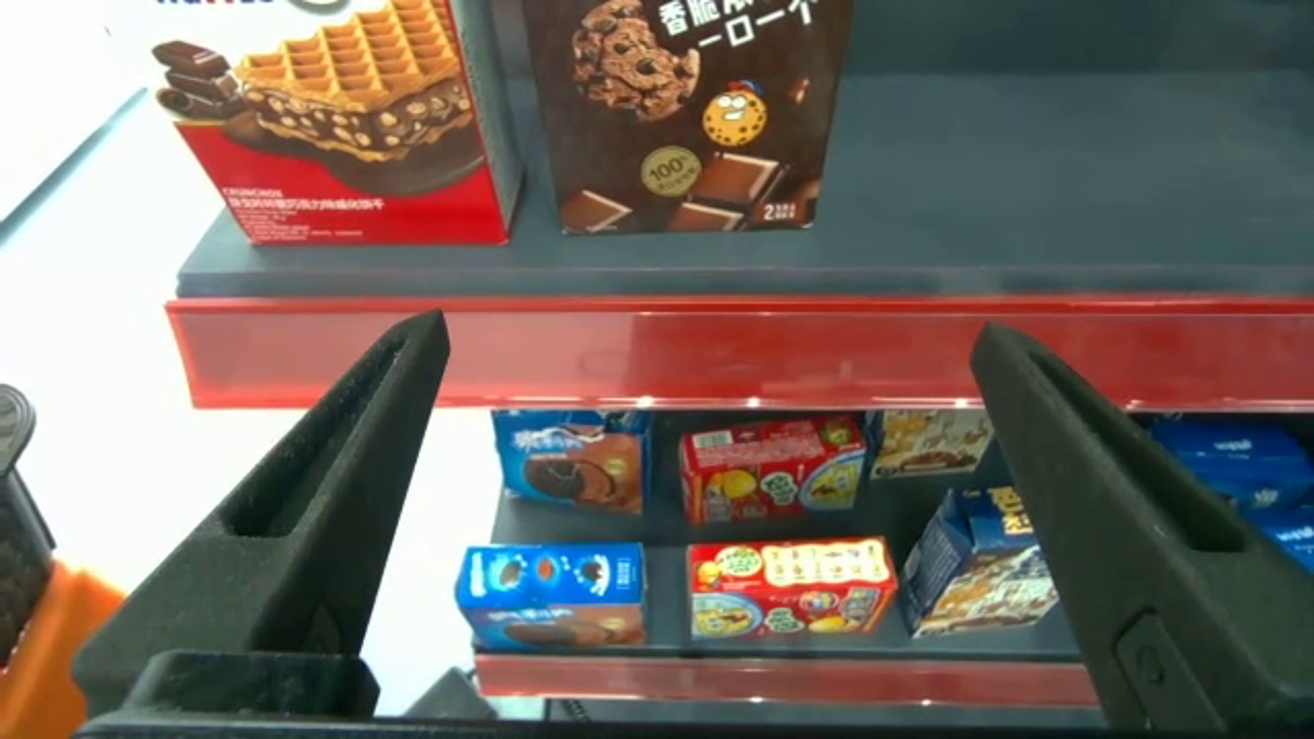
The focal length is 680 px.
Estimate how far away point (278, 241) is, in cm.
23.9
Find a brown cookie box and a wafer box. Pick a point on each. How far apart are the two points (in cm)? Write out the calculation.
Brown cookie box: at (608, 130), depth ≈ 20.9 cm
Wafer box: at (331, 99), depth ≈ 19.7 cm
Gap across the image ≈ 8.1 cm
Depth gap = 20.9 − 19.7 = 1.2 cm
Straight-line distance = √(gap across the image² + depth gap²) = √(8.1² + 1.2²) = 8.2 cm
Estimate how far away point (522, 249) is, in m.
0.236
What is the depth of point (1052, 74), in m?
0.304
